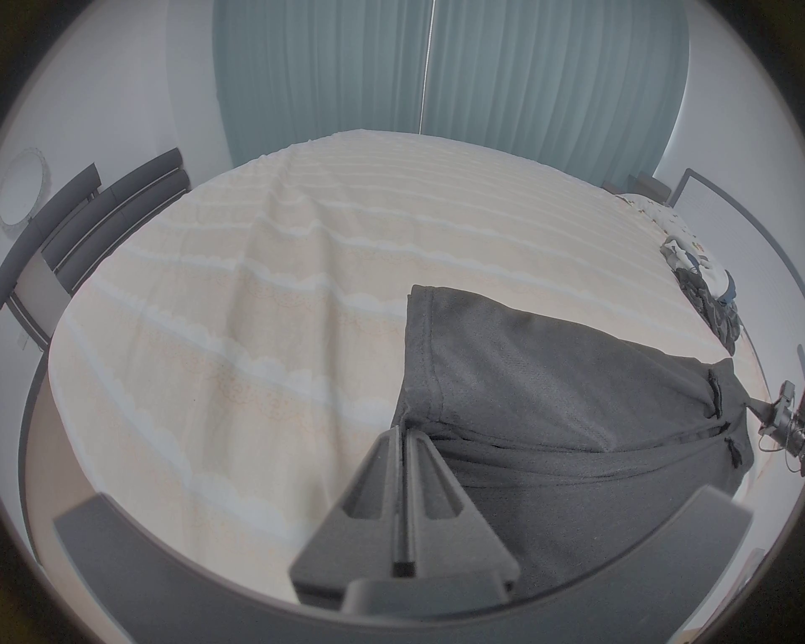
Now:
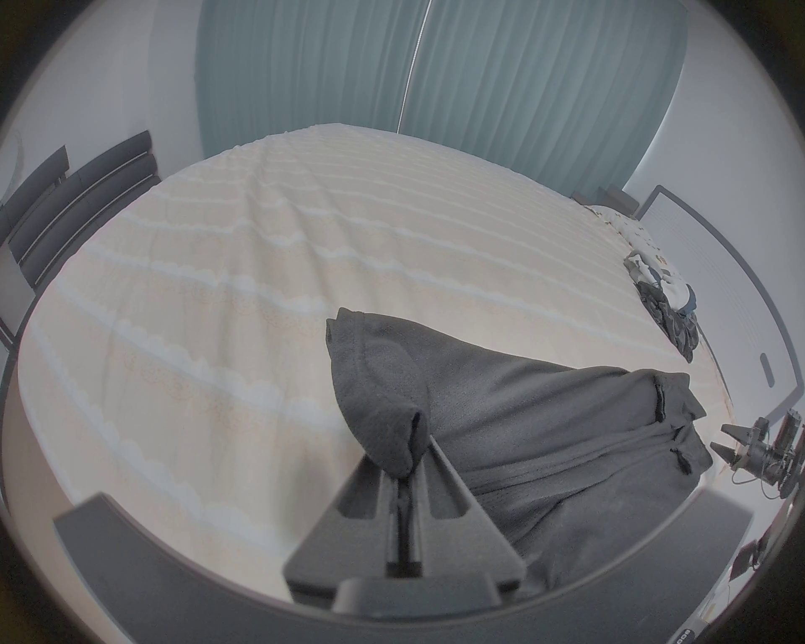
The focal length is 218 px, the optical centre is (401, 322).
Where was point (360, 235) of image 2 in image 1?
[378, 222]
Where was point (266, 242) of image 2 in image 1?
[286, 233]
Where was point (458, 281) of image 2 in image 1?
[479, 261]
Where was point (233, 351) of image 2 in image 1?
[246, 327]
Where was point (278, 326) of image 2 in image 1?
[291, 304]
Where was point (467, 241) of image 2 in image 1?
[489, 225]
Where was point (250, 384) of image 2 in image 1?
[259, 357]
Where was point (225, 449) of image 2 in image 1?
[227, 418]
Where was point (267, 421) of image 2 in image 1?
[270, 393]
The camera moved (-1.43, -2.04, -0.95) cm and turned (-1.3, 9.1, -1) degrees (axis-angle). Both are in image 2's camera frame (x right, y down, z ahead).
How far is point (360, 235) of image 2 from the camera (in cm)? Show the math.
Match in image 1: (378, 222)
Lens distortion: small
Without the rotation = (378, 222) rotated by (1.3, -9.1, 1) degrees = (344, 212)
Parallax in y = 212 - 235 = -23 px
Pixels from centre = 212 - 322 = -110 px
Depth = (focal length * move down - pixels from centre * move ahead) / parallax = (218 * (-2.04) - (-110) * (-0.95)) / (-23) = (-444.72 - 104.5) / (-23) = -549.22 / (-23) = 23.9 cm
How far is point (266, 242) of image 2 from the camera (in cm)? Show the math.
Match in image 1: (286, 233)
Lens distortion: too large to triangulate
Estimated depth: about 18.9 cm
